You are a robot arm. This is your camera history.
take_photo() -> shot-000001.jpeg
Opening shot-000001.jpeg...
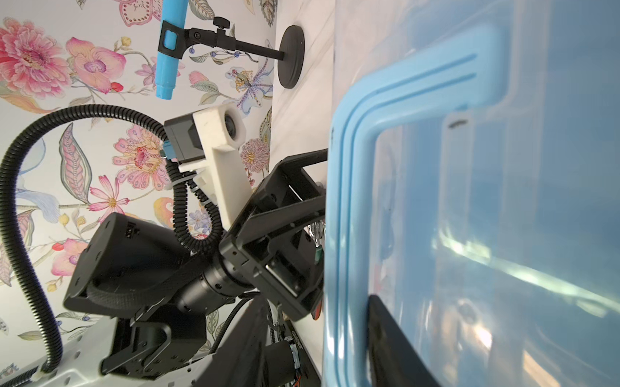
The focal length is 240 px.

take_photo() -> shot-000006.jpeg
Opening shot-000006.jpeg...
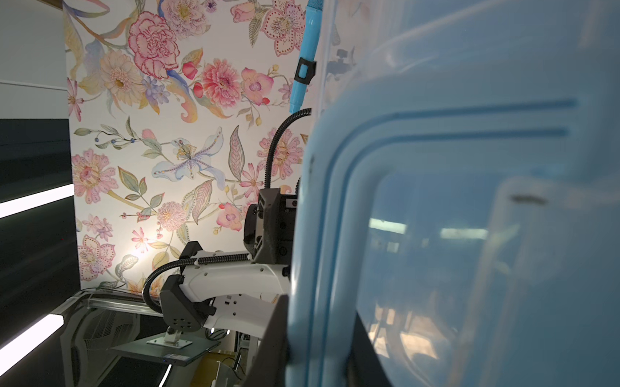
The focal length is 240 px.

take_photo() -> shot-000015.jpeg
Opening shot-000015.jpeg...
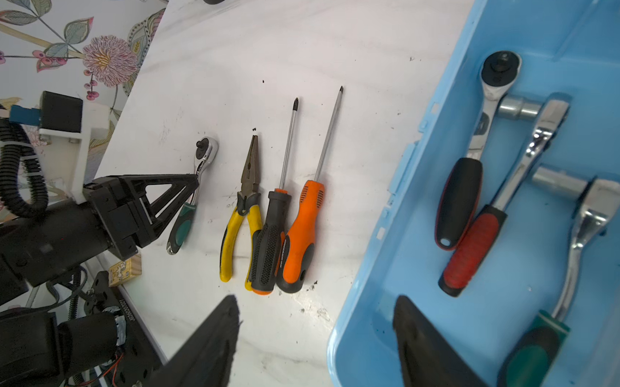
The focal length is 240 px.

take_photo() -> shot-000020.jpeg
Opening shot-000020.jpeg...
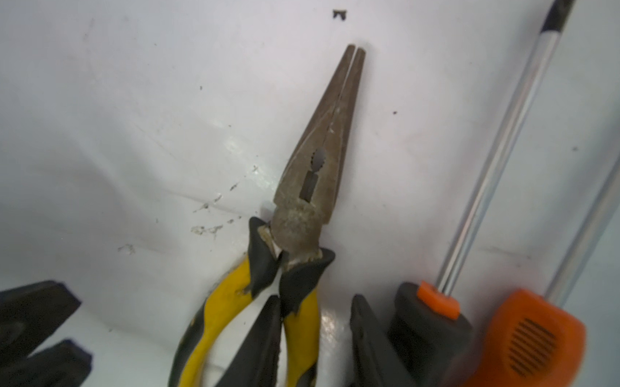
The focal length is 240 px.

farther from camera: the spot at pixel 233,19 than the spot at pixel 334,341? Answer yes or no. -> No
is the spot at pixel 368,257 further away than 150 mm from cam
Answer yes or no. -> No
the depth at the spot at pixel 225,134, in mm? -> 96
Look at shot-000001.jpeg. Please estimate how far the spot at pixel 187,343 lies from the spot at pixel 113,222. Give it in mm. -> 117
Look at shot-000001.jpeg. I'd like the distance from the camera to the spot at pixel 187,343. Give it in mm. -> 225
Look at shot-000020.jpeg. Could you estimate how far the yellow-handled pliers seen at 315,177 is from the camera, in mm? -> 84
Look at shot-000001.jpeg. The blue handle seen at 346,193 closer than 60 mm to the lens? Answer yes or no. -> No
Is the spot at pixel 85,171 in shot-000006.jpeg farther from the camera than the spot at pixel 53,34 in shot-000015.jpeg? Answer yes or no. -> Yes
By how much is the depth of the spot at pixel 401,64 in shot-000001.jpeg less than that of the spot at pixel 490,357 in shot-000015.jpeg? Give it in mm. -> 116
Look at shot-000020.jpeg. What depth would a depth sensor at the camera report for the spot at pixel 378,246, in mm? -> 98
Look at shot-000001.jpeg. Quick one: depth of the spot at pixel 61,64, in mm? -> 484
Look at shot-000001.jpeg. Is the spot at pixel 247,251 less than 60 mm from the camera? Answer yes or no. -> No
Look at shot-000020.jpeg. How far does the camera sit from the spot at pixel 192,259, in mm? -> 109
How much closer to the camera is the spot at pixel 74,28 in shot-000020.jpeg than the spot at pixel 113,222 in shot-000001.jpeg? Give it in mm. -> 85
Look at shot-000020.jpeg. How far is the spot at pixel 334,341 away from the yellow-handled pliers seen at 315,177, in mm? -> 69
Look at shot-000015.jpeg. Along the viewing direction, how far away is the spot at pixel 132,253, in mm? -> 237
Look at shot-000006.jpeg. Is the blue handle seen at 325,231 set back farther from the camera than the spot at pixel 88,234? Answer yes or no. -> No
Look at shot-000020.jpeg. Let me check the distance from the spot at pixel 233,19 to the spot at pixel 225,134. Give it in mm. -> 41
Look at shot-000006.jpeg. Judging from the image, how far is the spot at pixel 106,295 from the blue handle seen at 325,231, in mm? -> 1140
